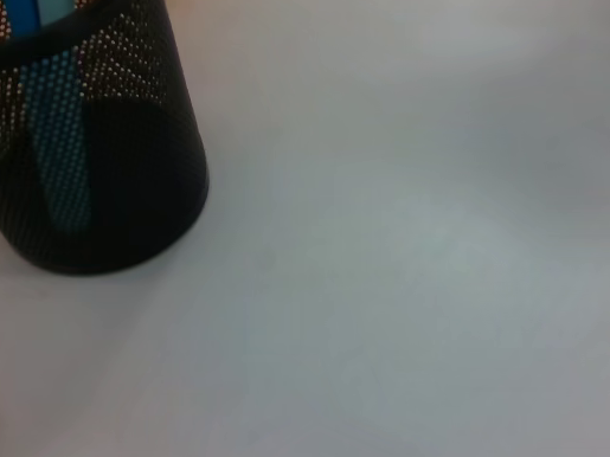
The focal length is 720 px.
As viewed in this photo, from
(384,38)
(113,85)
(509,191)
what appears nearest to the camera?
(113,85)

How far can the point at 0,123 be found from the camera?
0.645 feet

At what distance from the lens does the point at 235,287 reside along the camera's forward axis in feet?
0.828

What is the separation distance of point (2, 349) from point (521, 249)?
0.181 metres

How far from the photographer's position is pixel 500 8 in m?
0.326

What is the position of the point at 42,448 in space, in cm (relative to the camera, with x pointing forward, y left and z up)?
(22.4, 8.1, -6.8)

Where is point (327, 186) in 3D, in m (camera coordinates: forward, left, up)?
(0.275, -0.009, 0.016)

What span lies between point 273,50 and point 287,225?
0.093 metres

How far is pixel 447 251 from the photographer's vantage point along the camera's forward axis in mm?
256

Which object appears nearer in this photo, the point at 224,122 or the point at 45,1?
the point at 45,1

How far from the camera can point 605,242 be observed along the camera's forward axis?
255mm

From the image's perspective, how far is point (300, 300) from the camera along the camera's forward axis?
0.248 metres

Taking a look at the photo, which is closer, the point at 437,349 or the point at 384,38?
the point at 437,349

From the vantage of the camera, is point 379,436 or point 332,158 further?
point 332,158

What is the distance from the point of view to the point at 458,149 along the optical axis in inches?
11.10

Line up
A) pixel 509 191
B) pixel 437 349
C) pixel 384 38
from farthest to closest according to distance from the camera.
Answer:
1. pixel 384 38
2. pixel 509 191
3. pixel 437 349

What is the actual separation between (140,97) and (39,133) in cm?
3.0

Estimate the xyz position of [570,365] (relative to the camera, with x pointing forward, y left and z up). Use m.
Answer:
(0.230, -0.085, -0.044)

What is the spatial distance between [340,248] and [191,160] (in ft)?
0.202

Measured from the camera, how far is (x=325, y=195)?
0.895 ft

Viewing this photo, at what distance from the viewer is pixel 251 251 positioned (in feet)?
0.854
